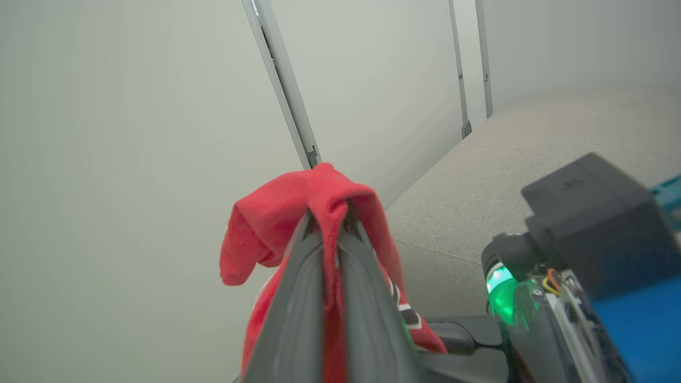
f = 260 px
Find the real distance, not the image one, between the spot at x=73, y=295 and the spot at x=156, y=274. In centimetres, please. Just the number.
12.6

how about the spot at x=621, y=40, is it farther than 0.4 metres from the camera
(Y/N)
Y

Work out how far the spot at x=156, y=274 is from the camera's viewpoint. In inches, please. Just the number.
19.9

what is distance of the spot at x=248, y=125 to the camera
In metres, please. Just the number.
0.623

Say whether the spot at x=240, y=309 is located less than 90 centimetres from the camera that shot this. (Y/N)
Y

